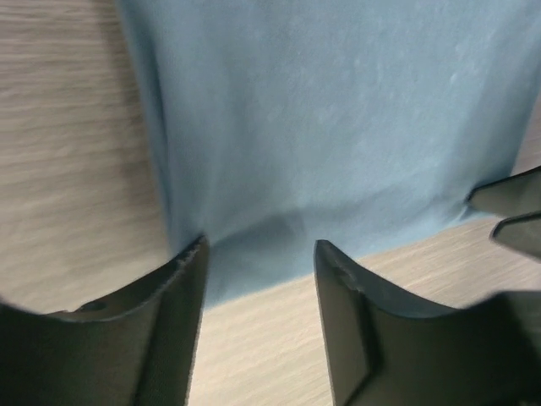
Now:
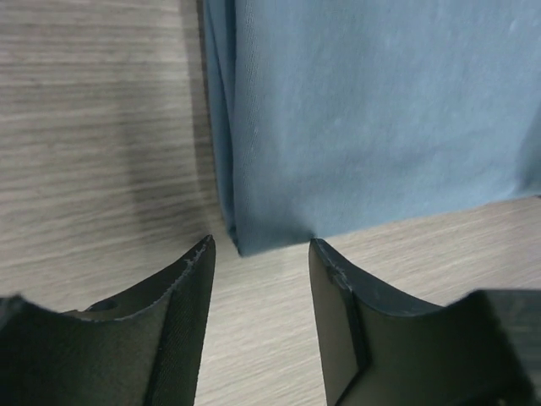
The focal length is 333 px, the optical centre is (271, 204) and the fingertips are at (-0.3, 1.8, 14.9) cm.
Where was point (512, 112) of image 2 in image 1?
[458, 151]
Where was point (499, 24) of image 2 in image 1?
[439, 79]
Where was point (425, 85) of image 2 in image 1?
[366, 144]
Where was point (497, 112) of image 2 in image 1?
[442, 153]
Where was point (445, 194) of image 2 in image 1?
[390, 235]
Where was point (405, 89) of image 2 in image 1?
[343, 152]
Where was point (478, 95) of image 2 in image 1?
[423, 142]
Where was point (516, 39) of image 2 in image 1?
[457, 89]
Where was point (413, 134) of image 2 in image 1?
[354, 186]
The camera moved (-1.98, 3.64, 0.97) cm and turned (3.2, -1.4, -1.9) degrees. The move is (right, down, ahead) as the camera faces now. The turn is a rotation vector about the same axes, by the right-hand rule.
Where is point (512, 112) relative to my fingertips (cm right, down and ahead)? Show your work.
In image 1: (458, 151)
Lens distortion: small
Corrected for the turn = (458, 151) rotated by (-3.2, 1.4, 1.9) degrees = (469, 176)
Shift in y = 176 - 112 = 64 px
Pixels from centre = 176 - 204 = -28 px
Depth = (focal length * move down - pixels from centre * move ahead) / shift = (333 * 3.64 - (-28) * 0.97) / 64 = (1212.12 - (-27.16)) / 64 = 1239.28 / 64 = 19.4 cm
Right of the camera ≈ 14.3 cm
Down from the camera ≈ -5.5 cm
Offset = (right, down, depth) - fingertips = (14.3, -5.5, 19.4) - (-0.3, 1.8, 14.9) = (14.6, -7.3, 4.5) cm
Between the fingers? no
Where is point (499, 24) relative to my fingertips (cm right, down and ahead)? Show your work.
In image 1: (439, 79)
Lens distortion: small
Corrected for the turn = (439, 79) rotated by (-3.2, 1.4, 1.9) degrees = (450, 104)
Shift in y = 104 - 24 = 80 px
Pixels from centre = 104 - 204 = -100 px
Depth = (focal length * move down - pixels from centre * move ahead) / shift = (333 * 3.64 - (-100) * 0.97) / 80 = (1212.12 - (-97)) / 80 = 1309.12 / 80 = 16.4 cm
Right of the camera ≈ 11.4 cm
Down from the camera ≈ -9.0 cm
Offset = (right, down, depth) - fingertips = (11.4, -9.0, 16.4) - (-0.3, 1.8, 14.9) = (11.7, -10.8, 1.5) cm
Between the fingers? no
